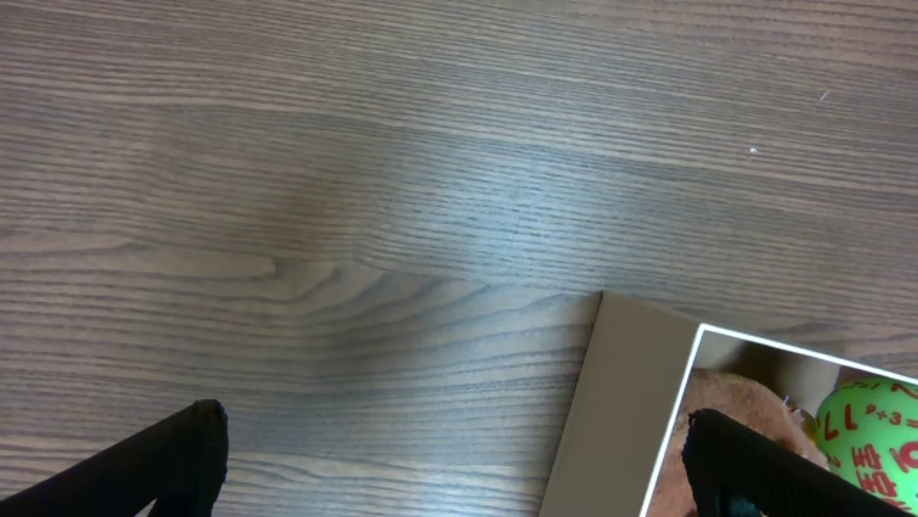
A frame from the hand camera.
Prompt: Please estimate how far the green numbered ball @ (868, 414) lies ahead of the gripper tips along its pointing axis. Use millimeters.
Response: Roughly 101 millimeters ahead of the tips.

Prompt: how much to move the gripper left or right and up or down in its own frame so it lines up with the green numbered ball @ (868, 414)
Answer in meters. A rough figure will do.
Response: Go 0.20 meters right and 0.10 meters down.

